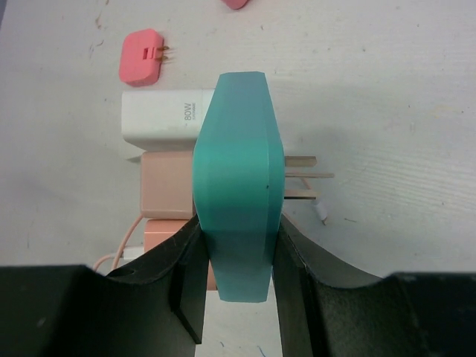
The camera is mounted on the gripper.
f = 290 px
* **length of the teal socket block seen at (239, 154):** 0.137 m
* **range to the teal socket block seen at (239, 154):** 0.099 m
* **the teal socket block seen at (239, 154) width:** 0.031 m
